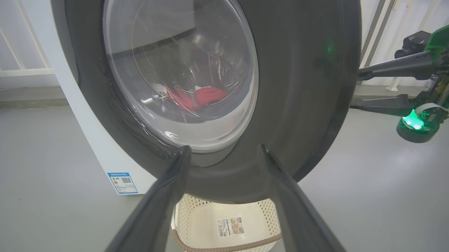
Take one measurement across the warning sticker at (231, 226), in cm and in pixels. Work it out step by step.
Physical size ≈ 7.5 cm
Endpoints: (217, 229), (242, 225)
Size in pixels = sqrt((242 - 217)^2 + (229 - 225)^2) = 25 px
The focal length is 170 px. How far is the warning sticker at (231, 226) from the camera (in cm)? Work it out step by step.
Distance from the camera = focal length * physical size / size in pixels = 170 * 7.5 / 25 = 51.0 cm
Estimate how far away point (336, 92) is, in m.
0.149
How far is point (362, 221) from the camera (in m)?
0.521
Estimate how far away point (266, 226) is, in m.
0.495
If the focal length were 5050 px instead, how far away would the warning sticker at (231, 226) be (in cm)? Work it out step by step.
Distance from the camera = focal length * physical size / size in pixels = 5050 * 7.5 / 25 = 1515.0 cm
